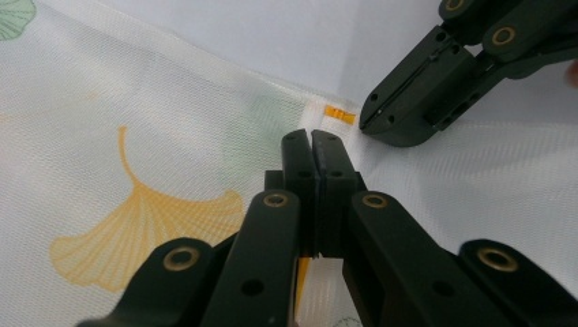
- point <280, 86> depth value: 12 cm
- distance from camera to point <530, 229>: 11 cm
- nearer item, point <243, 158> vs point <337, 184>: Point <337, 184>
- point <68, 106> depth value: 12 cm
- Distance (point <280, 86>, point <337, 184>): 6 cm
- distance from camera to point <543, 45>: 8 cm
